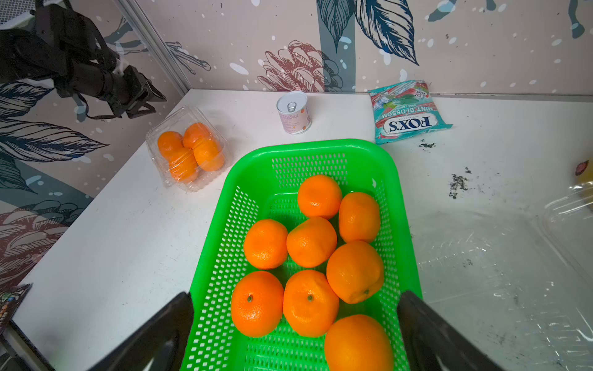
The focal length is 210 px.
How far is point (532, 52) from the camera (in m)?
0.391
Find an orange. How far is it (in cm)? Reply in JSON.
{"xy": [357, 348], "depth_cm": 22.2}
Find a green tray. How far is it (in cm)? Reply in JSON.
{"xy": [266, 176], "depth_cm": 38.8}
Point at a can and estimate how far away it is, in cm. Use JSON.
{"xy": [291, 104], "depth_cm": 48.0}
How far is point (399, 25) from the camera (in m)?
0.437
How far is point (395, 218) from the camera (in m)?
0.252
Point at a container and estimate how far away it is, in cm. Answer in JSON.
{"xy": [204, 160], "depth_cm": 45.6}
